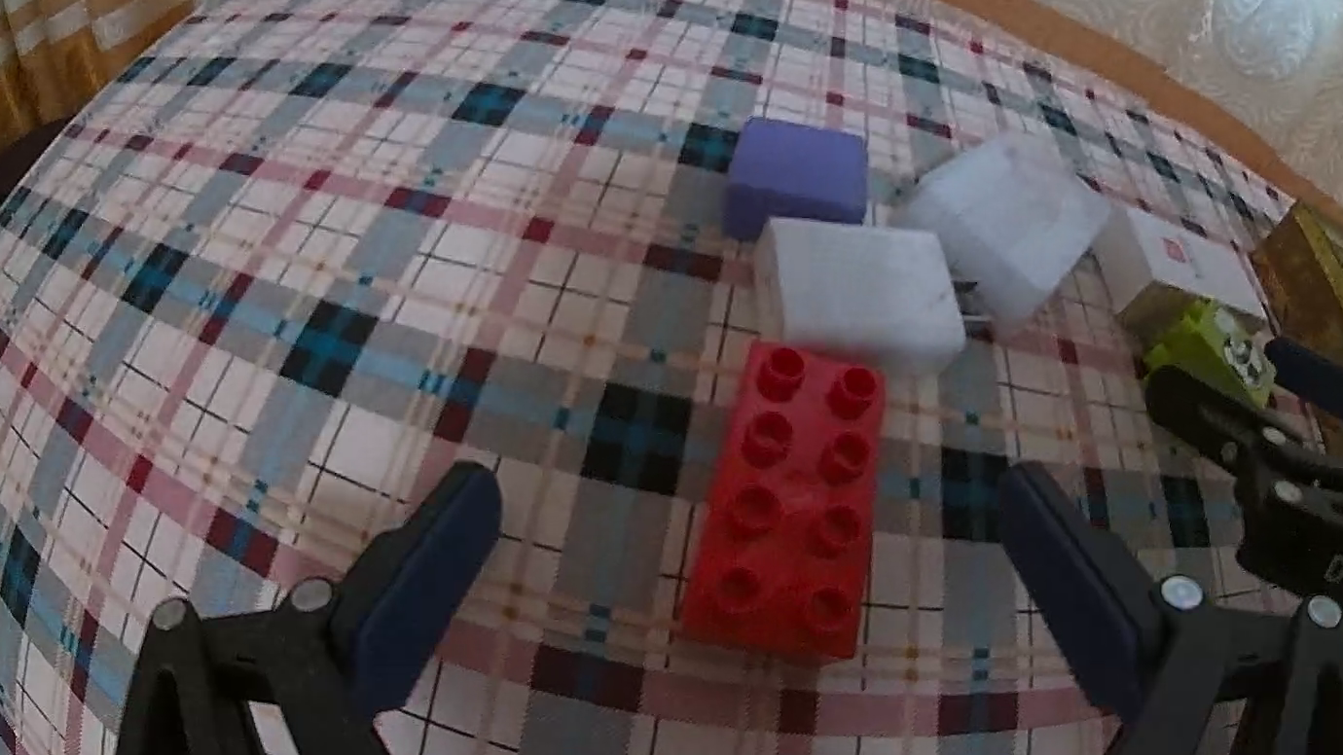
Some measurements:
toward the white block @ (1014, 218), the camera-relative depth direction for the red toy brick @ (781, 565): farther
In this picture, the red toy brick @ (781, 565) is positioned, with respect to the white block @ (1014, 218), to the left.
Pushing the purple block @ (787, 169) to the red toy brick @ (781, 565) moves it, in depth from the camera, closer
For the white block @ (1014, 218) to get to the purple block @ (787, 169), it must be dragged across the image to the left.
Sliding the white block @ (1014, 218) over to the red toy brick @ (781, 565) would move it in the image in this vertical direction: down.
